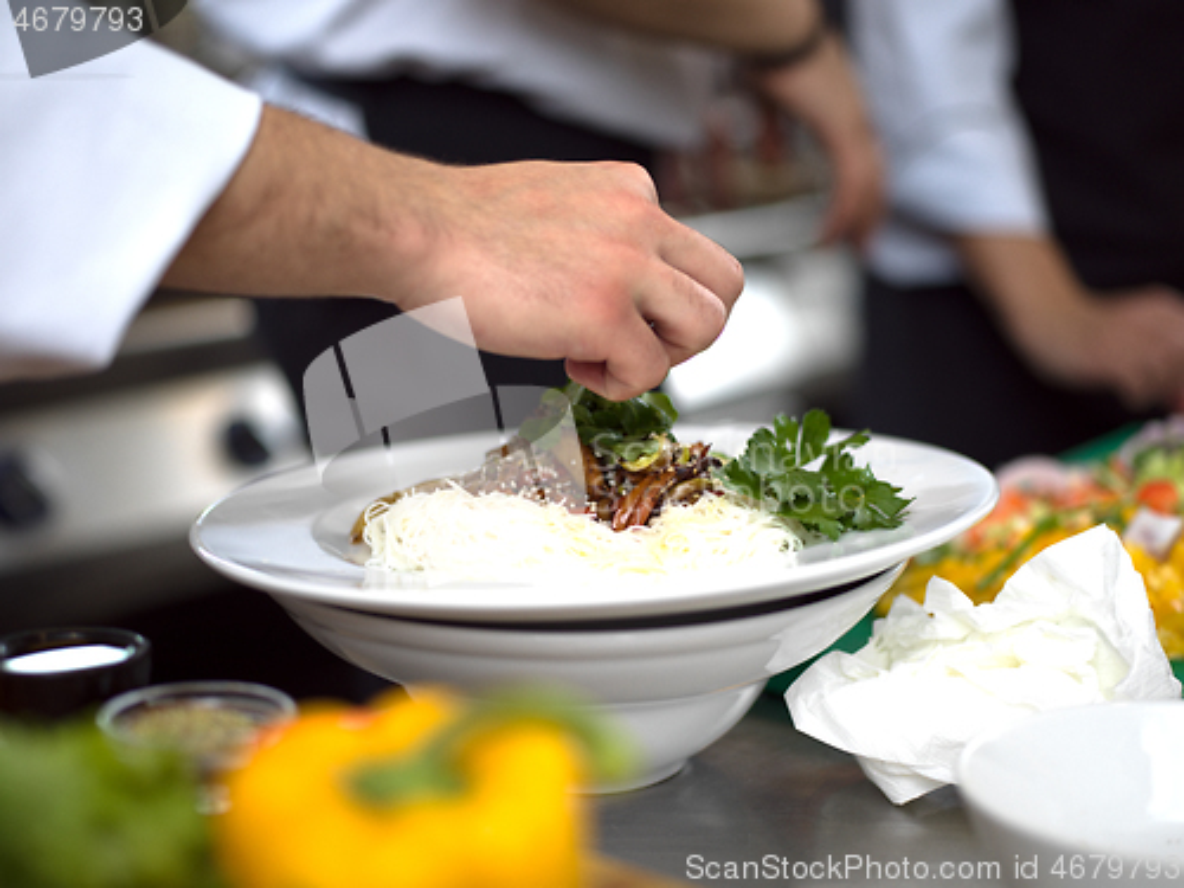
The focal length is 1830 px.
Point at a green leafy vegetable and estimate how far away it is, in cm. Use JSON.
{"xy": [813, 479], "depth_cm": 74.0}
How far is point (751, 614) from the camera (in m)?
0.645
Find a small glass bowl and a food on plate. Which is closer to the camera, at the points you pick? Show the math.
Small glass bowl: at (197, 723), depth ≈ 55.7 cm
Food on plate: at (628, 498), depth ≈ 76.1 cm
Comparison: 55.7 < 76.1
Closer: small glass bowl
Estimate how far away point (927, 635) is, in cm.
72.2
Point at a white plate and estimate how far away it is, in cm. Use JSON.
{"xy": [332, 569], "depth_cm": 68.5}
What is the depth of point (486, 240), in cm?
74.1
